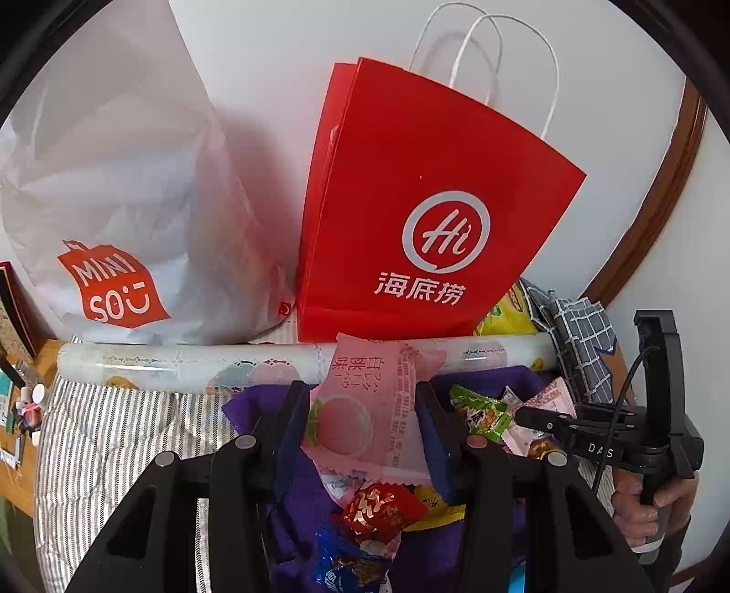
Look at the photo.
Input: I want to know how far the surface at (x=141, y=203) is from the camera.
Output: 115 millimeters.
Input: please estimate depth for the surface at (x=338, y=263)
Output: 237 millimeters.
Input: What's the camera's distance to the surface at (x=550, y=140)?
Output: 256 millimeters.
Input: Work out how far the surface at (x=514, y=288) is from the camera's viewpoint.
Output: 433 millimeters.
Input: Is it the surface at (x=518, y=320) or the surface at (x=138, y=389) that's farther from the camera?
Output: The surface at (x=518, y=320).
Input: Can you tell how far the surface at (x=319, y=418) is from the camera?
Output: 116 millimeters.
